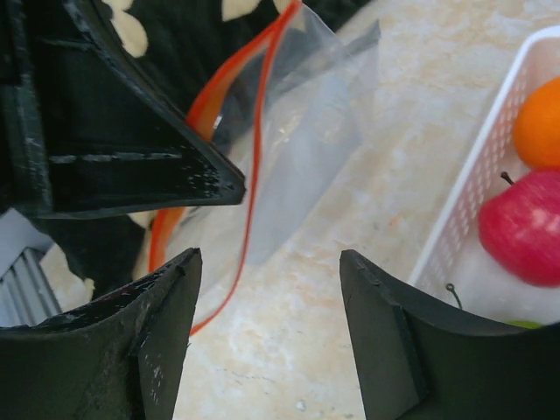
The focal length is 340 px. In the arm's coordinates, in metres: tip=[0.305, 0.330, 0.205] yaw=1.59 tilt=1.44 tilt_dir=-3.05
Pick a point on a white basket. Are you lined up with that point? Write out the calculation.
White basket: at (453, 257)
Going straight down, the gripper lands at: (372, 338)
Gap right in the image ≈ 0.077 m
Gap up in the image ≈ 0.050 m
Image right, in the arm's axes = (cos(yaw), sin(yaw)) = (cos(1.59), sin(1.59)) = (-0.019, 1.000)
Image up, in the arm's axes = (-sin(yaw), cos(yaw)) = (-1.000, -0.019)
Move = gap right · image right + gap up · image up = 0.077 · (-0.019, 1.000) + 0.050 · (-1.000, -0.019) = (-0.051, 0.076) m
Target = tip + move = (0.305, 0.330) + (-0.051, 0.076) = (0.254, 0.406) m
Distance to move = √((-0.051)² + 0.076²) = 0.092 m
Lined up (within 0.02 m)? 0.092 ≥ 0.02, so no
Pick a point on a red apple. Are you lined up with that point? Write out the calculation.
Red apple: at (520, 219)
Going straight down, the gripper lands at: (372, 338)
Gap right in the image ≈ 0.120 m
Gap up in the image ≈ 0.051 m
Image right, in the arm's axes = (cos(yaw), sin(yaw)) = (cos(1.59), sin(1.59)) = (-0.019, 1.000)
Image up, in the arm's axes = (-sin(yaw), cos(yaw)) = (-1.000, -0.019)
Move = gap right · image right + gap up · image up = 0.120 · (-0.019, 1.000) + 0.051 · (-1.000, -0.019) = (-0.053, 0.119) m
Target = tip + move = (0.305, 0.330) + (-0.053, 0.119) = (0.252, 0.449) m
Distance to move = √((-0.053)² + 0.119²) = 0.130 m
Lined up (within 0.02 m)? 0.130 ≥ 0.02, so no
